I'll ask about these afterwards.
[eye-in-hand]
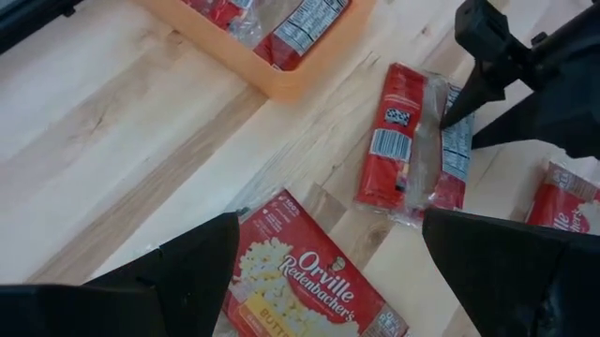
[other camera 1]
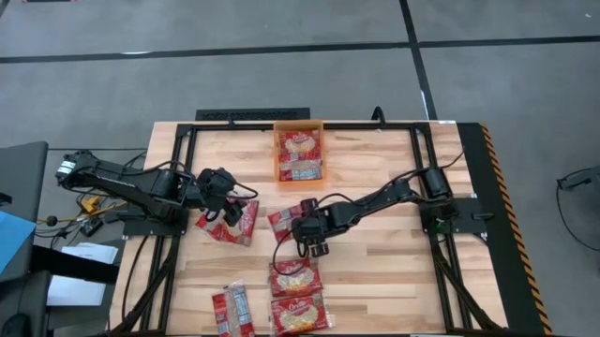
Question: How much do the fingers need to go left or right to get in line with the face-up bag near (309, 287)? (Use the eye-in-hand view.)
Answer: left: 0.4cm

